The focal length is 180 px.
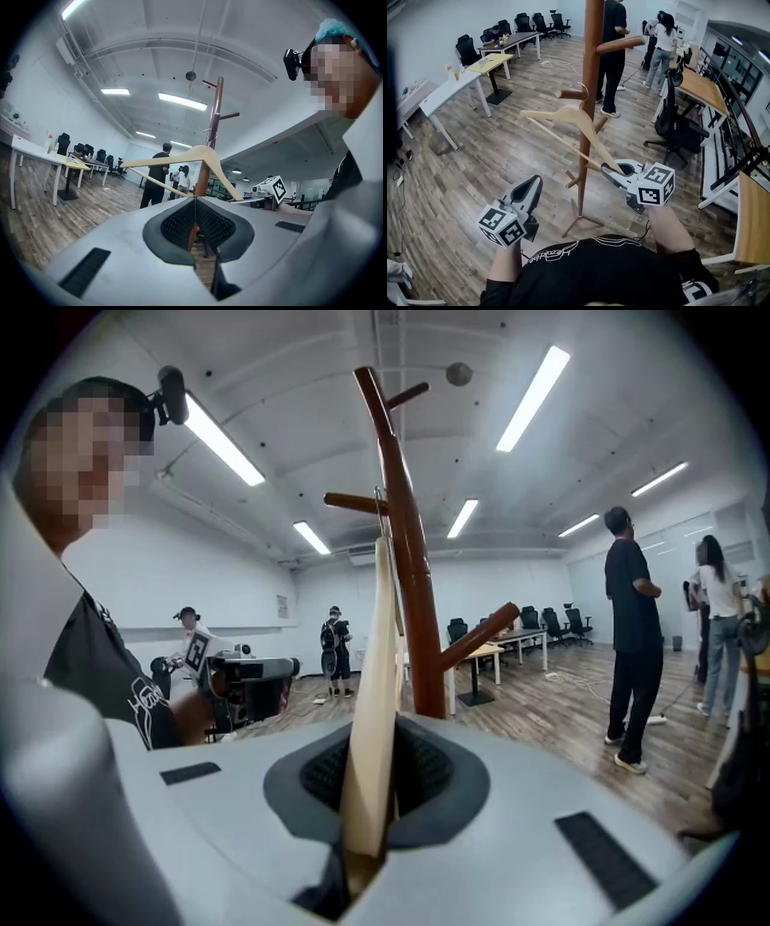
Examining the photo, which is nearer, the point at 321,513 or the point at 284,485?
the point at 284,485

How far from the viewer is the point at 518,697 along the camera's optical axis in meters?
1.982

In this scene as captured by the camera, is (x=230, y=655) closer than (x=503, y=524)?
Yes

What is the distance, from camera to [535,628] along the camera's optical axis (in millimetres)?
3896

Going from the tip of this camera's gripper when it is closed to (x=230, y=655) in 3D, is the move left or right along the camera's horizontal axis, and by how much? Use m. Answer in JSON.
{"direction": "left", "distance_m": 0.226}

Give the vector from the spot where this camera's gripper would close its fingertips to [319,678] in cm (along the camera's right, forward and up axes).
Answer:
(-165.2, 420.3, -145.3)

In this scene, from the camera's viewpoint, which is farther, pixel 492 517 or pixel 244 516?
pixel 492 517

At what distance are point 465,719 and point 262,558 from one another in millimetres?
4487

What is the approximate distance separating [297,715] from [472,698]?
2.522 m

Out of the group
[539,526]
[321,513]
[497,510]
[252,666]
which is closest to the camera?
[252,666]

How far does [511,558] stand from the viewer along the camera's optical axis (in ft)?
13.870

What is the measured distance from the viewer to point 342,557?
445.8 cm

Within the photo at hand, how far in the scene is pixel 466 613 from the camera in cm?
426.7

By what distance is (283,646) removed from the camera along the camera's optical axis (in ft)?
12.920

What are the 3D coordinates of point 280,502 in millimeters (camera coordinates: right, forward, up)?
(-1637, 2338, 1822)

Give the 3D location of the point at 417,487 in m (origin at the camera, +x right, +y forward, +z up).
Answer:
(0.580, 2.783, 2.333)

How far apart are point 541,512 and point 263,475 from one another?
18.765 feet

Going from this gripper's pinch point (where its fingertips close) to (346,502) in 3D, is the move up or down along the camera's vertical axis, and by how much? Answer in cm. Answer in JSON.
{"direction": "up", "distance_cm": 18.4}

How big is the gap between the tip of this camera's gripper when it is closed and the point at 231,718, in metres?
0.242

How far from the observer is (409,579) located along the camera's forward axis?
0.557ft

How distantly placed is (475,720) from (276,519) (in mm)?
4189

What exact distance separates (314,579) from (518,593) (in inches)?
215.42

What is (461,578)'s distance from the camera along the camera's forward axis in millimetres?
4285

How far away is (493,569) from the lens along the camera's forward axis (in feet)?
13.923

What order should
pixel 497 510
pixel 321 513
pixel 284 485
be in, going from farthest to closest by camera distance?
pixel 497 510
pixel 321 513
pixel 284 485

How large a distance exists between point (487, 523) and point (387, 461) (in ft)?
16.168

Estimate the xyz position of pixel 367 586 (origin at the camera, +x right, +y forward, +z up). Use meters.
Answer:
(-0.445, 4.481, 0.824)
